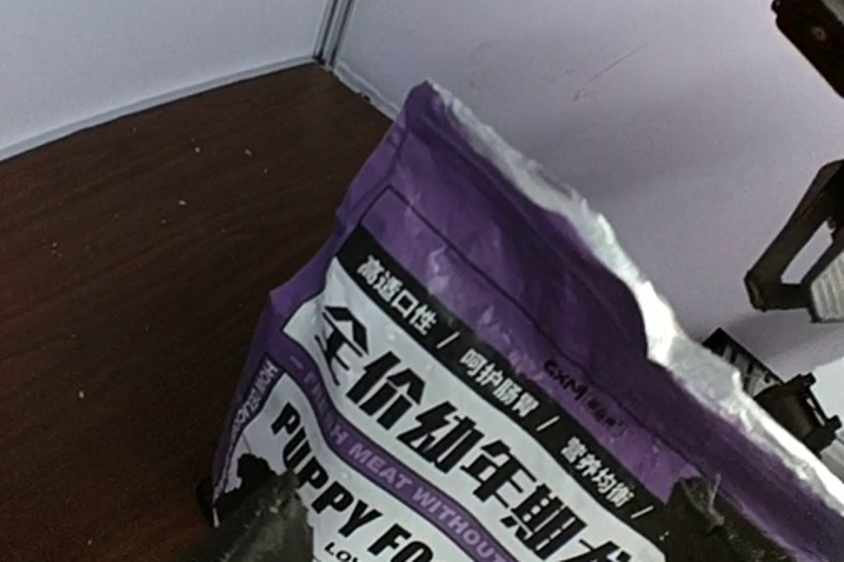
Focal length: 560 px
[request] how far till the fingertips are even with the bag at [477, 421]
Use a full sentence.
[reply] Along the gripper's pointing direction, the bag at [477, 421] lies ahead of the fingertips by 8.9 cm.
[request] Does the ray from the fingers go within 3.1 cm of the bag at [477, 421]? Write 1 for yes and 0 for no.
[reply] 0
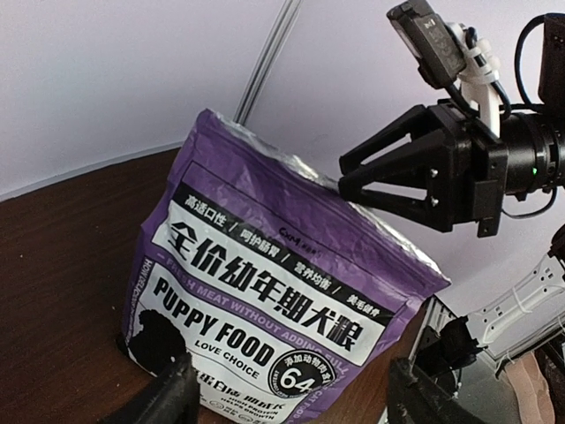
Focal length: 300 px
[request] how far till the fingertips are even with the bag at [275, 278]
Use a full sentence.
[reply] Along the gripper's pointing direction, the bag at [275, 278] lies ahead of the fingertips by 14.5 cm.
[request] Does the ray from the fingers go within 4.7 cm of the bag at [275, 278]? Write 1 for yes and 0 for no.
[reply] 0
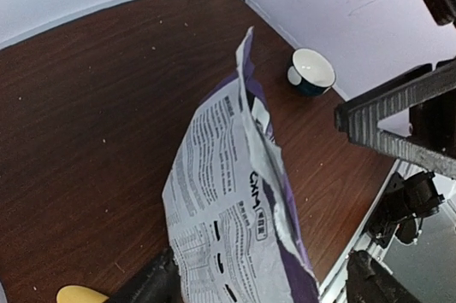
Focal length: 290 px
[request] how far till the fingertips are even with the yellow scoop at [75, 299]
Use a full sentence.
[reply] Along the gripper's pointing direction, the yellow scoop at [75, 299] lies ahead of the fingertips by 8.2 cm.
